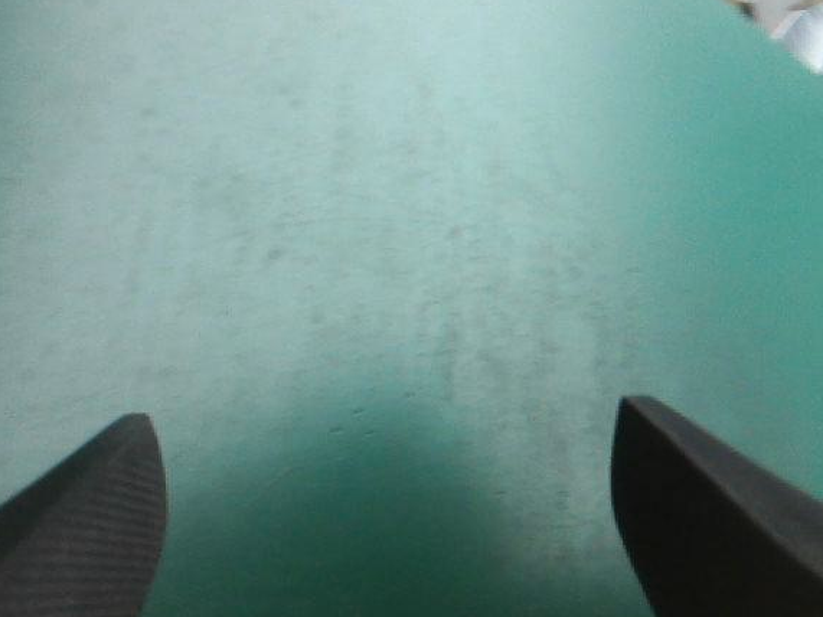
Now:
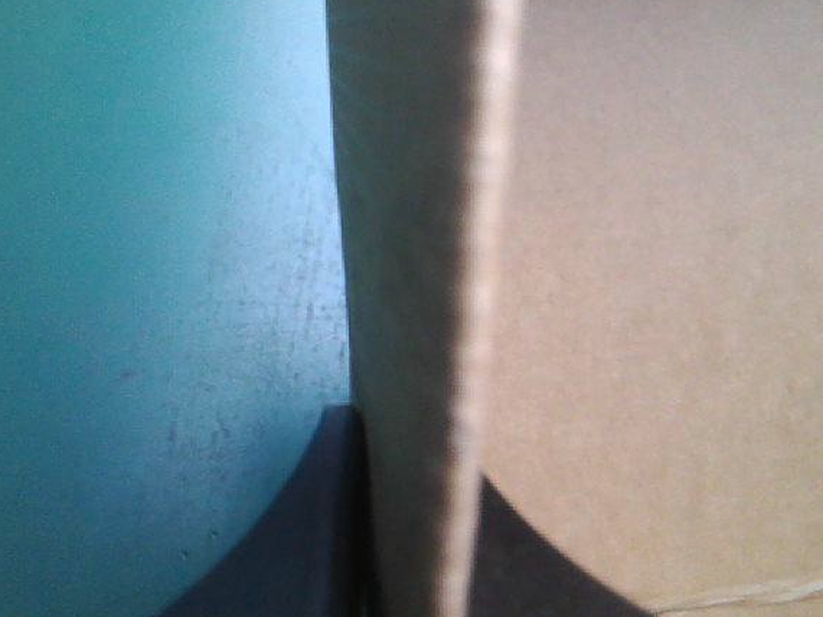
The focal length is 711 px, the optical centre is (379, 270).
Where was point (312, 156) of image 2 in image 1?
[399, 78]
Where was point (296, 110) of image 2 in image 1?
[382, 31]
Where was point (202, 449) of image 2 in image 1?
[348, 333]
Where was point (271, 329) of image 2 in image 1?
[388, 231]
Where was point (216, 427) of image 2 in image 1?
[357, 315]
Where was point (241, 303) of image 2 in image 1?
[362, 203]
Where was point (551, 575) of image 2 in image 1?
on the gripper
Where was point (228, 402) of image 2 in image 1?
[363, 294]
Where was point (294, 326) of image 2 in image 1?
[405, 232]
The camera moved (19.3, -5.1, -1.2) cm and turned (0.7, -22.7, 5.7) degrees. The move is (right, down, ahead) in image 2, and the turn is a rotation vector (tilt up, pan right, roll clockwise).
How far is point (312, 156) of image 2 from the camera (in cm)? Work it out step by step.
In image 1: (399, 78)
Lens distortion: small
Corrected for the turn = (399, 78) rotated by (-0.7, 22.7, -5.7) degrees = (677, 54)
Disparity in x = 677 - 312 = 365 px
Pixels from centre = 677 - 379 = 298 px
Depth = (focal length × move right - pixels from centre × move ahead) / disparity = (711 × 19.3 - 298 × (-1.2)) / 365 = (13722.3 - (-357.6)) / 365 = 14079.9 / 365 = 38.6 cm
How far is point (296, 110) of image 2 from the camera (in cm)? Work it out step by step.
In image 1: (382, 31)
Lens distortion: small
Corrected for the turn = (382, 31) rotated by (-0.7, 22.7, -5.7) degrees = (652, 9)
Disparity in x = 652 - 296 = 356 px
Pixels from centre = 652 - 379 = 273 px
Depth = (focal length × move right - pixels from centre × move ahead) / disparity = (711 × 19.3 - 273 × (-1.2)) / 356 = (13722.3 - (-327.6)) / 356 = 14049.9 / 356 = 39.5 cm
